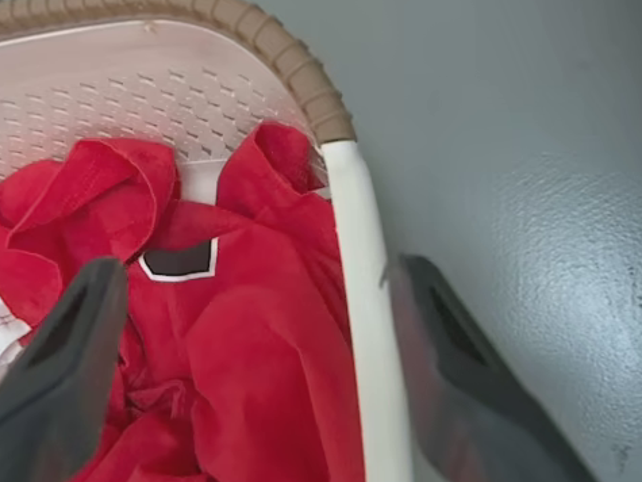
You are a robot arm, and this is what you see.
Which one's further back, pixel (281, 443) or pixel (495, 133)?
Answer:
Pixel (495, 133)
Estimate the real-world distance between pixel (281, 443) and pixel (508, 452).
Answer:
16.7 cm
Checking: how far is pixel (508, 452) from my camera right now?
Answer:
8.1 cm
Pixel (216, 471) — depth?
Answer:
23.2 cm
